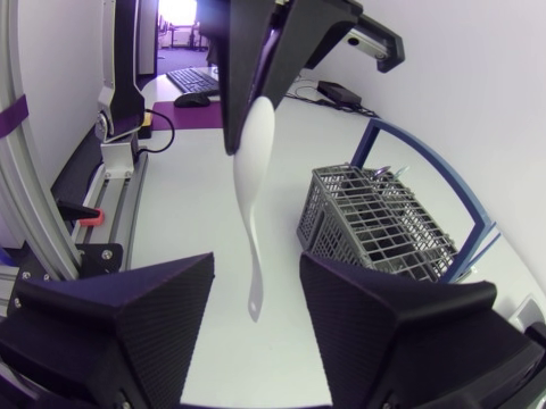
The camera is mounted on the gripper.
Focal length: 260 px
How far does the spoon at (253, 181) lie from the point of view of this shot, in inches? 3.5
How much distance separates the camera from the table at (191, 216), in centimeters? 41.3
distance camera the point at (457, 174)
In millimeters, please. 203
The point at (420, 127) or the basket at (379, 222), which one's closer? basket at (379, 222)
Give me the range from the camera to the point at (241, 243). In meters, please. 0.387
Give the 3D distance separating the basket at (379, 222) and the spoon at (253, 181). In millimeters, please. 237
